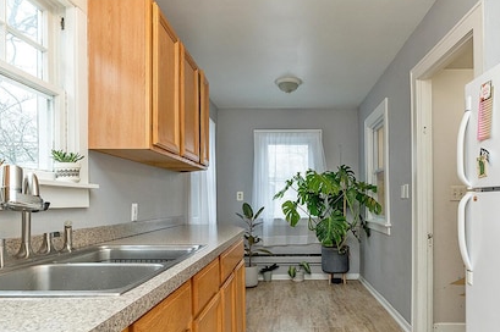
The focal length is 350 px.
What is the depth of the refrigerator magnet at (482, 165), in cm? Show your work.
Endpoints: (483, 147), (483, 178)
Physical size: about 12.2 cm
Size in pixels = 178 - 147 = 31 px
Distance = focal length * physical size / size in pixels = 350 * 12.2 / 31 = 137.7 cm
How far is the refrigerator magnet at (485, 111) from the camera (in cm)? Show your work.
Endpoints: (486, 81), (484, 140)
Physical size: about 23.6 cm
Size in pixels = sqrt((486 - 484)^2 + (140 - 81)^2) = 59 px
Distance = focal length * physical size / size in pixels = 350 * 23.6 / 59 = 140.0 cm
